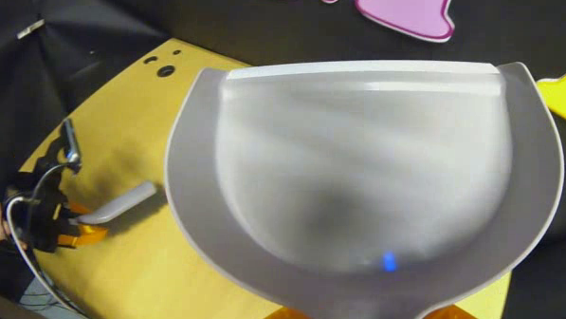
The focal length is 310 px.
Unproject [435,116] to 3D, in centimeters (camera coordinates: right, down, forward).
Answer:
(8.3, -2.8, 15.0)

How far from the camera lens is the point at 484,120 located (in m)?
0.140

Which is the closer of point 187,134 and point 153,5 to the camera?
point 187,134

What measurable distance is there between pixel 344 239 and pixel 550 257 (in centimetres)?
63.0

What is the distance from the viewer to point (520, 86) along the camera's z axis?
0.422ft

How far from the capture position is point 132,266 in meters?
0.465

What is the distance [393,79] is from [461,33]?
28.1 centimetres

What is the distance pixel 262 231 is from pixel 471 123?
0.134 metres

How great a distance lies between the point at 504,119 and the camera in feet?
0.447

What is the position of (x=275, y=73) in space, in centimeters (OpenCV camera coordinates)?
(-0.6, -5.8, 17.6)

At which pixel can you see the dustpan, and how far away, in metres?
(364, 174), 0.156 metres

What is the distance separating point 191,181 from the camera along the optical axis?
0.157 meters

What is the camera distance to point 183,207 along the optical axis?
140 millimetres

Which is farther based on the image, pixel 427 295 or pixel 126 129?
pixel 126 129

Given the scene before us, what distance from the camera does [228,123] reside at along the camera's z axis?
0.184 m

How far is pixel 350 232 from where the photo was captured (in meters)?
0.148

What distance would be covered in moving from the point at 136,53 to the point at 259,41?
54.8 cm

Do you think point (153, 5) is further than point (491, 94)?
Yes
